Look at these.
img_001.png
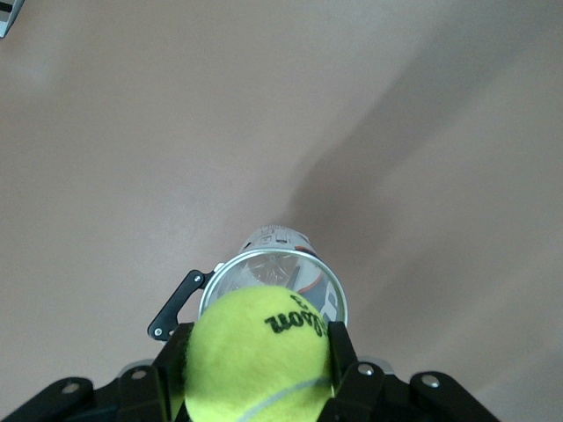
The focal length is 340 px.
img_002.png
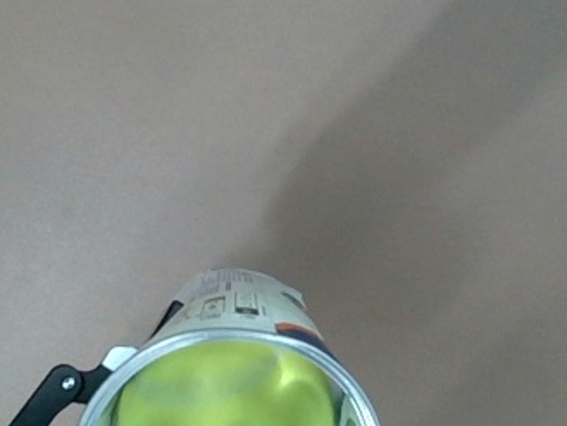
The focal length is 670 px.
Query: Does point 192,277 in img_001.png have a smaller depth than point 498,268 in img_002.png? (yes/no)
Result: yes
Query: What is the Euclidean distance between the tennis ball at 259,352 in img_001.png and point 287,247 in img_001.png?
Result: 0.074 metres
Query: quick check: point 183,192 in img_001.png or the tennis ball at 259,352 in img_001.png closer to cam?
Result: the tennis ball at 259,352 in img_001.png
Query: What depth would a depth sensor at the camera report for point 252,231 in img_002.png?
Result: 0.443 metres
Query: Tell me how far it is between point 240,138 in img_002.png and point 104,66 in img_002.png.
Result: 0.097 metres
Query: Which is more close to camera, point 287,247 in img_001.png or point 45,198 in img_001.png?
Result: point 287,247 in img_001.png
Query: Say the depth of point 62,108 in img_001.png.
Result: 0.450 metres
